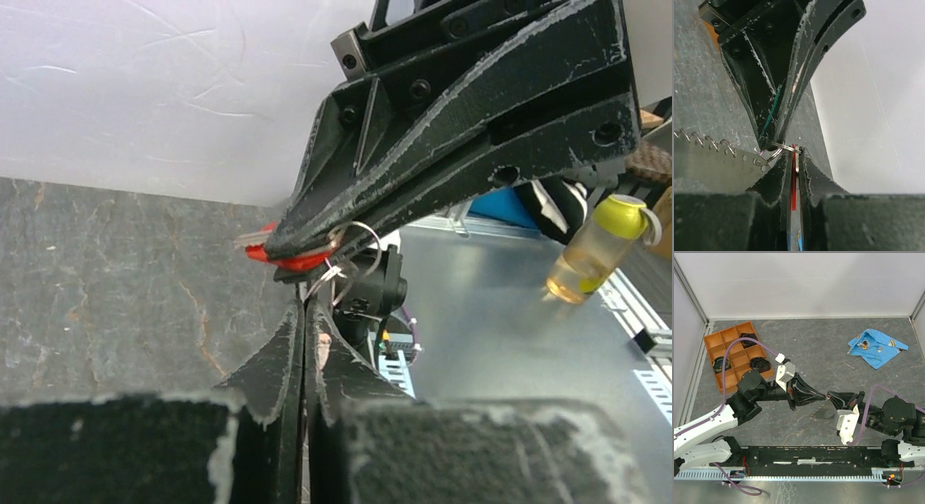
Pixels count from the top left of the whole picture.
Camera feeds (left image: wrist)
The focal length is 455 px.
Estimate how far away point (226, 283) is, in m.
0.607
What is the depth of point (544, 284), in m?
0.737
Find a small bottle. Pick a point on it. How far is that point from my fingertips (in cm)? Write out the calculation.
Where the fingertips would meet: at (305, 310), depth ≈ 14.9 cm
Small bottle: at (592, 252), depth ≈ 66.1 cm
Ahead = object depth - fingertip depth = 66.1 - 14.9 = 51.2 cm
Right of the fingertips ≈ 41.5 cm
Down from the fingertips ≈ -2.0 cm
Distance = √(ahead² + right² + down²) = √(51.2² + 41.5² + (-2.0)²) = 65.9 cm
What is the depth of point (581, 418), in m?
0.032
